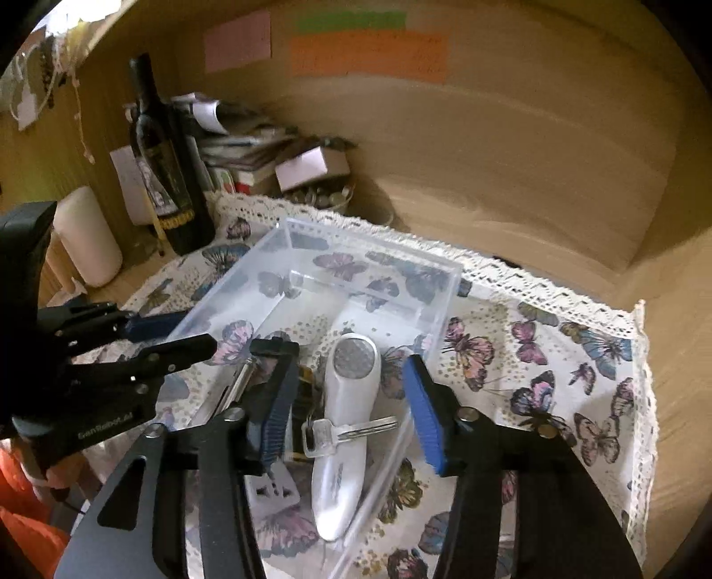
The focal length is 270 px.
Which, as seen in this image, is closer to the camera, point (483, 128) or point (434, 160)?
point (483, 128)

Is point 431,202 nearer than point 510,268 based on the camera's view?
No

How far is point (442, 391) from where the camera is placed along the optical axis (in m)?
0.089

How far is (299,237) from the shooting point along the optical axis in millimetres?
254

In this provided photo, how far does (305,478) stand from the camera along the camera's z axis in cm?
15.7

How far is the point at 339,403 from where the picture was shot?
16.8 centimetres

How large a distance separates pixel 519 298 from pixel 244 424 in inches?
11.52

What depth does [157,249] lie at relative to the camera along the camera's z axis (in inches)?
13.93

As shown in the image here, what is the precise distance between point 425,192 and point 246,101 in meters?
0.308

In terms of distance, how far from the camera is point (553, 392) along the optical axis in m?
0.189

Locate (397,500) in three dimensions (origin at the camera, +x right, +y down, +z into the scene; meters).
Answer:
(0.032, 0.137, 0.146)

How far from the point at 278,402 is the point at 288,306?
18.6 centimetres

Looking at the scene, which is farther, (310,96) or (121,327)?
(310,96)

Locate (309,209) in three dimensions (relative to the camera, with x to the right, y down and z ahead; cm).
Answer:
(-4.5, -9.9, 30.3)

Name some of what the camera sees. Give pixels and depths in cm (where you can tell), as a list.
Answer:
- bottle [162,161]: 23.8 cm
- shaver [345,418]: 16.3 cm
- bin [369,250]

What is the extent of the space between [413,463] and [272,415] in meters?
0.139

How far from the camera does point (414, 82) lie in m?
0.236

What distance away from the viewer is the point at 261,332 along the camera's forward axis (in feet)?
0.794
